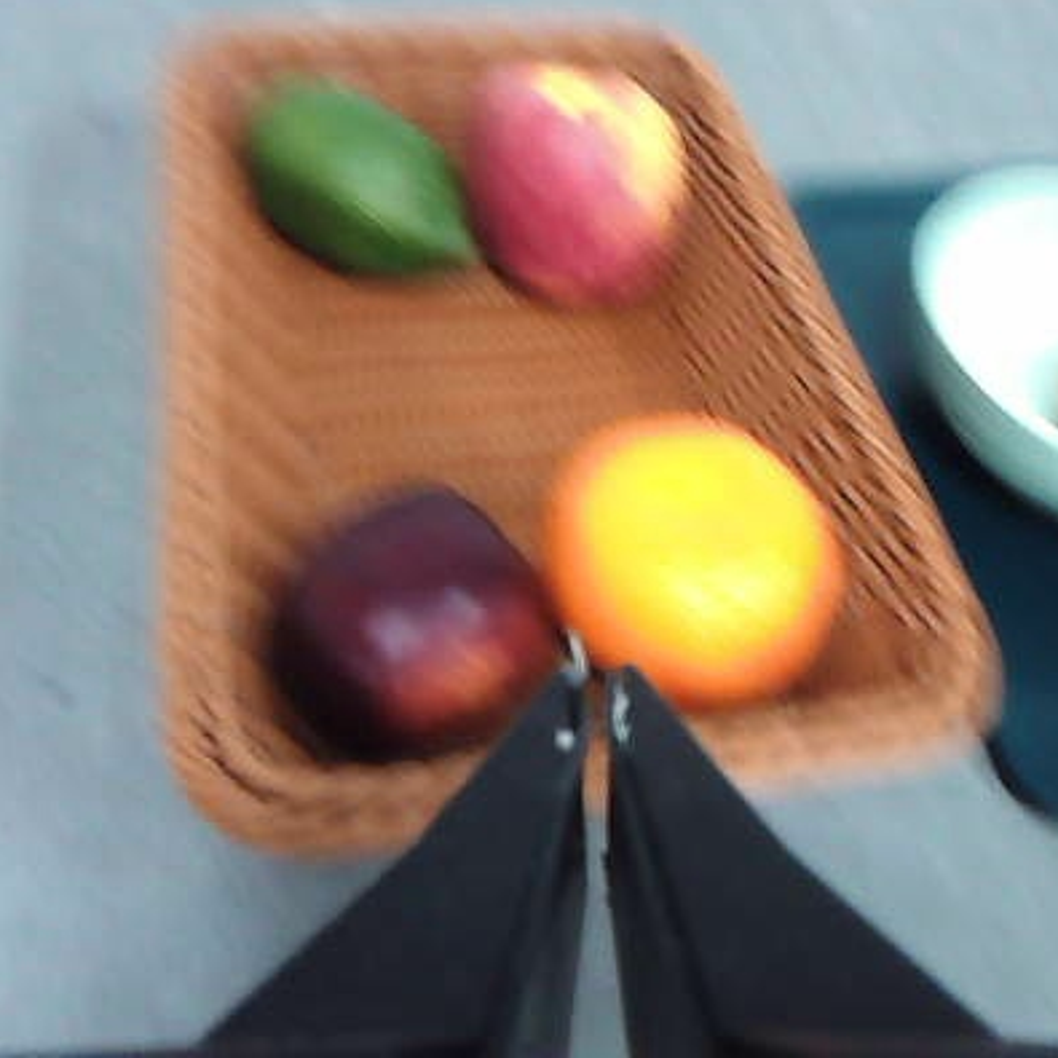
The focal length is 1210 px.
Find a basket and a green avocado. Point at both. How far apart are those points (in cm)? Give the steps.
Basket: at (325, 387), depth ≈ 39.9 cm
Green avocado: at (354, 186), depth ≈ 39.6 cm
Difference in the image plane ≈ 6.6 cm
Depth difference = 39.9 − 39.6 = 0.3 cm
Total distance = √(difference in the image plane² + depth difference²) = √(6.6² + 0.3²) = 6.6 cm
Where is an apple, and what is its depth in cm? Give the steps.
Position in the image: (577, 159)
Edges: (575, 68), (575, 304)
Size in the image = 304 − 68 = 236 px
True size ≈ 8.0 cm
Distance = focal length × true size / size in the image = 1210 × 8.0 / 236 = 41.0 cm
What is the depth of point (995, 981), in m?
0.31
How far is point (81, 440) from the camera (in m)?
0.39
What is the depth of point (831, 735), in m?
0.28
